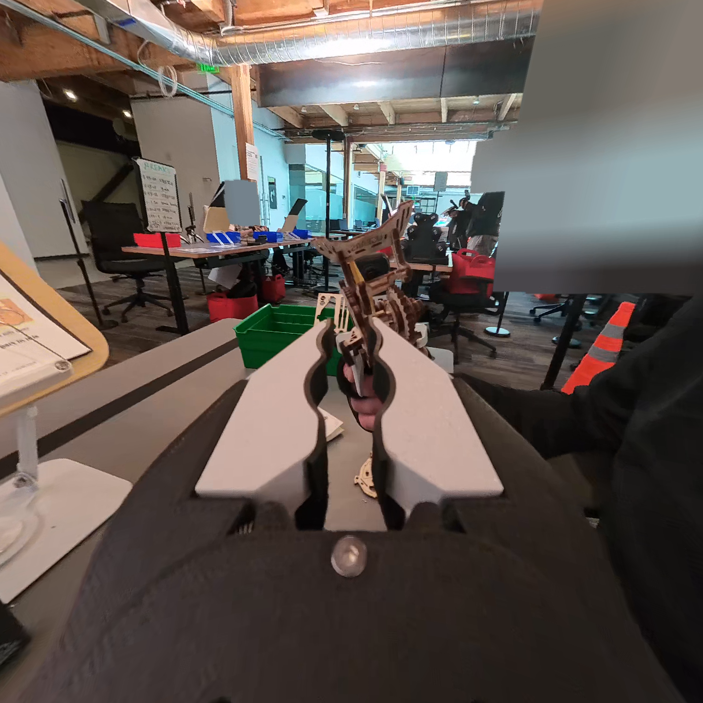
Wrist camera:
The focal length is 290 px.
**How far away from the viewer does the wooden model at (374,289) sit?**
The wooden model at (374,289) sits about 17.2 centimeters away.

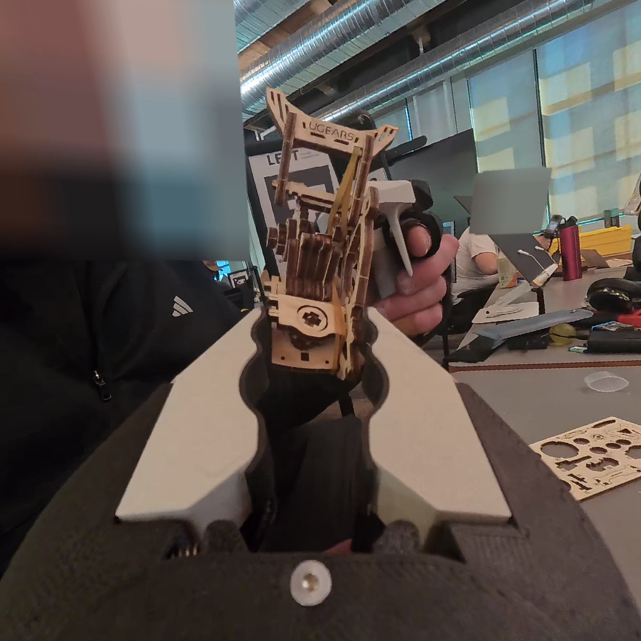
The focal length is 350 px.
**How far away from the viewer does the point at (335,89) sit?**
The point at (335,89) sits about 467.2 centimeters away.

